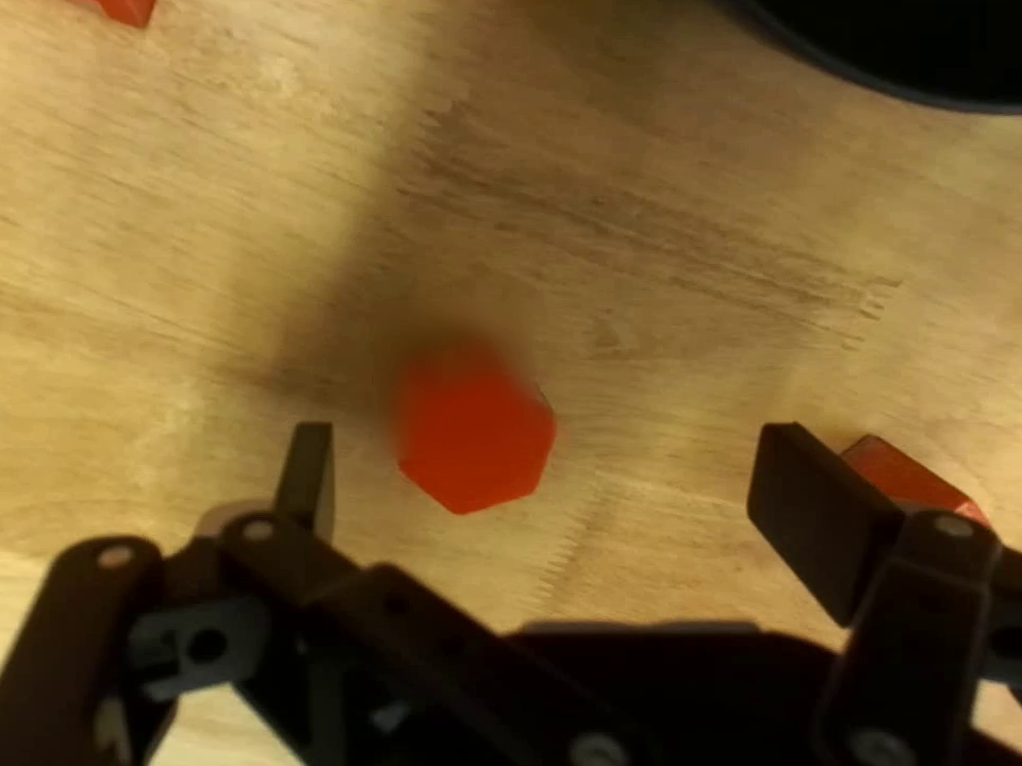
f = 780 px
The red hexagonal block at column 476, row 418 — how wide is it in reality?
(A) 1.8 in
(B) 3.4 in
(A)
